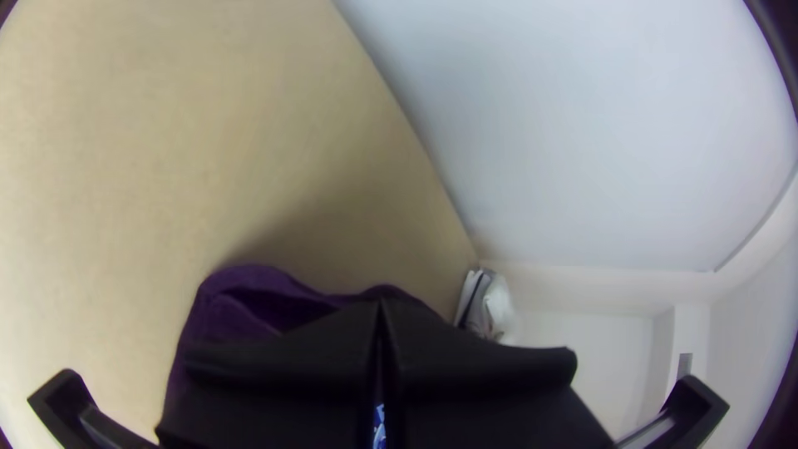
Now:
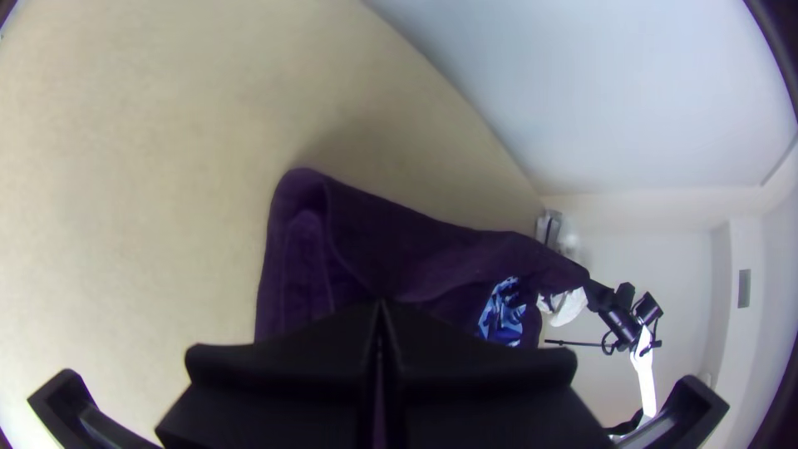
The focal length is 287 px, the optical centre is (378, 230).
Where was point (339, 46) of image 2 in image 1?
[308, 43]
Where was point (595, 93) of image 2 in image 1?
[550, 160]
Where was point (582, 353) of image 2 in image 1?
hidden
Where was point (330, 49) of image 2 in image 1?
[299, 43]
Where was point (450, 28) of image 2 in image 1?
[424, 71]
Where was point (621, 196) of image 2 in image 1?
[563, 273]
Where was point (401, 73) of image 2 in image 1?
[356, 85]
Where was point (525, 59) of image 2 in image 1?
[487, 115]
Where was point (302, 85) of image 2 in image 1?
[265, 60]
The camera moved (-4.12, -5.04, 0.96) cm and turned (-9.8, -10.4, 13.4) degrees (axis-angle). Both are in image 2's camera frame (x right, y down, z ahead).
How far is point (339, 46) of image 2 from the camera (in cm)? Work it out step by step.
Match in image 1: (308, 43)
Lens distortion: too large to triangulate
Depth by eye ≈ 20.3 cm
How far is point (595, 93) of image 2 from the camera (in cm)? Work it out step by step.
Match in image 1: (550, 160)
Lens distortion: too large to triangulate
Depth by eye ≈ 45.1 cm
